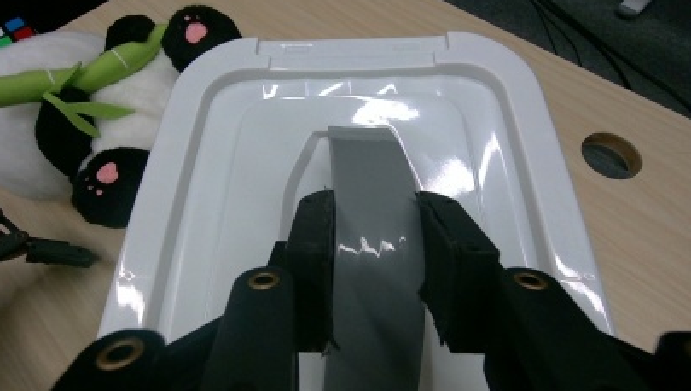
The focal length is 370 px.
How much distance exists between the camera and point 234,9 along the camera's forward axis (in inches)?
16.93

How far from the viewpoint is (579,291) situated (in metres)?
0.12

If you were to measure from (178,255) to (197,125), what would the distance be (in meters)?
0.07

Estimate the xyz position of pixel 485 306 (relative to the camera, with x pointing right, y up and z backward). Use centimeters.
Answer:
(3.0, -2.4, -8.0)

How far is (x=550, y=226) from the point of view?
0.15 metres

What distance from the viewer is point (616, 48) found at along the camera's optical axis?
126.6 centimetres

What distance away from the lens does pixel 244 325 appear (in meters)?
0.06

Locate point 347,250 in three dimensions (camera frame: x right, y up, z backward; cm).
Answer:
(0.0, -1.4, -9.8)

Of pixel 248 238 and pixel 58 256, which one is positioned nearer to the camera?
pixel 248 238

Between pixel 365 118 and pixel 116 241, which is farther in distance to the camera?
pixel 116 241

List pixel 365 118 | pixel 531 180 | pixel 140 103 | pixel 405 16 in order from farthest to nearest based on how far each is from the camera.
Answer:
pixel 405 16
pixel 140 103
pixel 365 118
pixel 531 180

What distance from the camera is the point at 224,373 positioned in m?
0.05

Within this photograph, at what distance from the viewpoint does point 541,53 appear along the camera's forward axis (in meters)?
0.39

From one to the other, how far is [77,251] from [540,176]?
12.23 inches

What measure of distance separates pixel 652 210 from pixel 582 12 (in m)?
1.40

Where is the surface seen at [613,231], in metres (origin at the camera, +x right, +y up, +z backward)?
(0.211, -0.028, -0.291)

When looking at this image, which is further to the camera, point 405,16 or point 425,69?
point 405,16

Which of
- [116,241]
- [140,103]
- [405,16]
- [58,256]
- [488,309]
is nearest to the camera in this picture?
[488,309]

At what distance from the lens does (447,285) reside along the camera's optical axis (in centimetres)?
8.2

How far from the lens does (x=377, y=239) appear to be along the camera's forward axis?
0.10m

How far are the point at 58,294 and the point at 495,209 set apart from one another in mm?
315

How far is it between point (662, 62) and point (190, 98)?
1.59 m

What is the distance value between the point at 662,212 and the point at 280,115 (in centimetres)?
31.4
